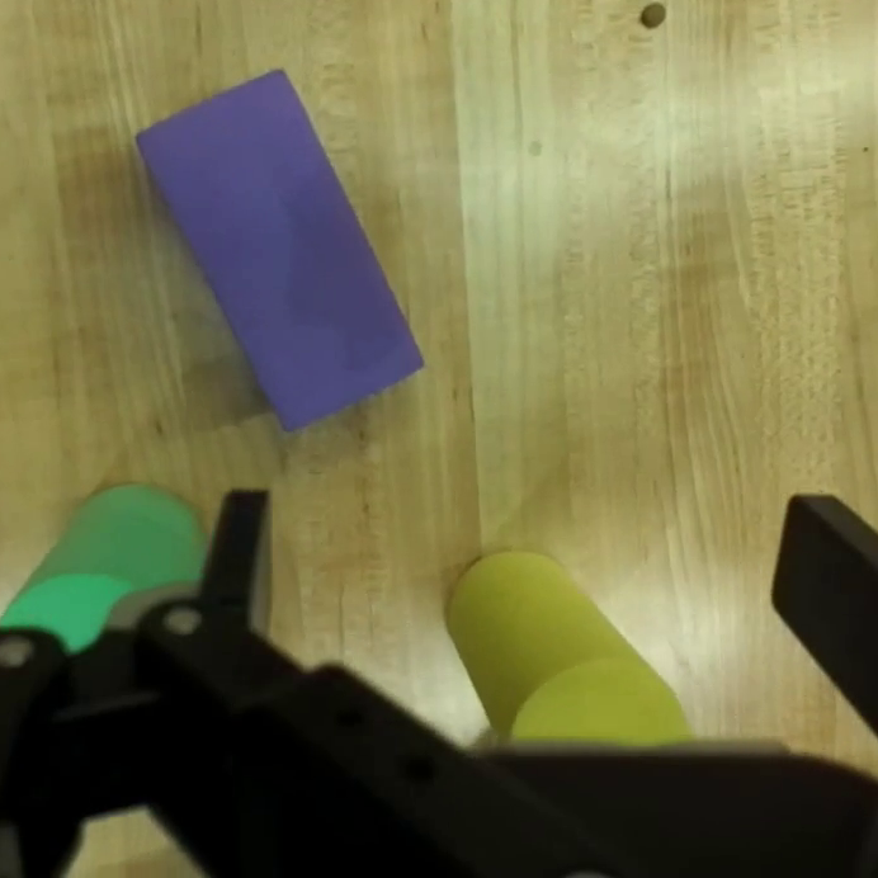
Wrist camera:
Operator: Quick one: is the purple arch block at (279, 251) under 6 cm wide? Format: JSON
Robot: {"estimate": true}
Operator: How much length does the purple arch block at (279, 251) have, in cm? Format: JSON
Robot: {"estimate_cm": 7.6}
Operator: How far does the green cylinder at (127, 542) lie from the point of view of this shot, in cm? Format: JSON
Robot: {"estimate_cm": 20.8}
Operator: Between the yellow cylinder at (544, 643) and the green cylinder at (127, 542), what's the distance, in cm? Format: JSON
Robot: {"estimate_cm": 9.6}
